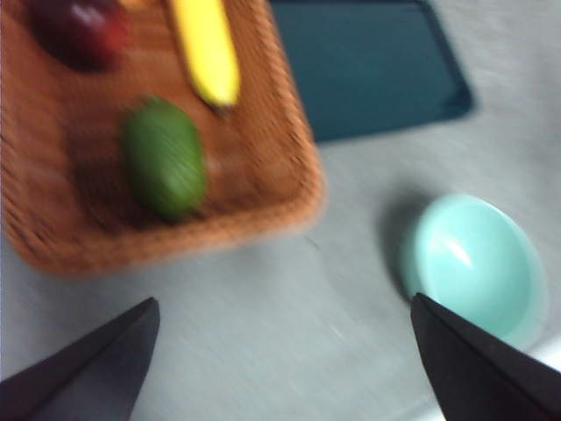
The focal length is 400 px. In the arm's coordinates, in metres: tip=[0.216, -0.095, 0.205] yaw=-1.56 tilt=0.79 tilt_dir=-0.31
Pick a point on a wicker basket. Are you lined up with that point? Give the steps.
Wicker basket: pixel (289, 189)
Where the gripper would land if lowered straight down: (212, 343)
Offset right in the picture ~ 0.044 m
Offset up in the picture ~ 0.108 m
Picture right, in the arm's axes = (cos(yaw), sin(yaw)) = (cos(-1.56), sin(-1.56)) = (0.011, -1.000)
Picture up, in the arm's axes = (-sin(yaw), cos(yaw)) = (1.000, 0.011)
Move = offset right * picture right + offset up * picture up = 0.044 * (0.011, -1.000) + 0.108 * (1.000, 0.011) = (0.108, -0.043) m
Goal = tip + move = (0.216, -0.095) + (0.108, -0.043) = (0.324, -0.138) m
Distance to move = sqrt(0.108**2 + (-0.043)**2) = 0.116 m
Lined up (within 0.02 m)? 0.116 >= 0.02, so no
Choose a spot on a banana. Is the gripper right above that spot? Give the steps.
Banana: pixel (208, 48)
Where the gripper would land if lowered straight down: (212, 343)
Offset right in the picture ~ -0.024 m
Offset up in the picture ~ 0.214 m
Picture right, in the arm's axes = (cos(yaw), sin(yaw)) = (cos(-1.56), sin(-1.56)) = (0.011, -1.000)
Picture up, in the arm's axes = (-sin(yaw), cos(yaw)) = (1.000, 0.011)
Move = offset right * picture right + offset up * picture up = -0.024 * (0.011, -1.000) + 0.214 * (1.000, 0.011) = (0.214, 0.026) m
Goal = tip + move = (0.216, -0.095) + (0.214, 0.026) = (0.430, -0.069) m
Distance to move = sqrt(0.214**2 + 0.026**2) = 0.216 m
Lined up (within 0.02 m)? 0.216 >= 0.02, so no
